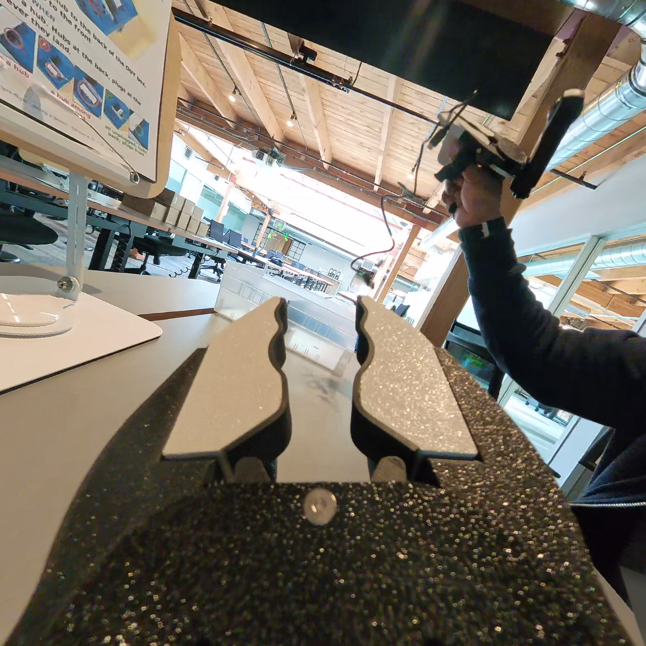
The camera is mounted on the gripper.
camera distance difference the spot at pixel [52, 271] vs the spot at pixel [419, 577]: 33.2 centimetres.
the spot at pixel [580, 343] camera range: 42.6 centimetres.
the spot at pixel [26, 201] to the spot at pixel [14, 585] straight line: 179.0 centimetres.
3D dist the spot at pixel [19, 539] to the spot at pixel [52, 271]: 39.3 centimetres.
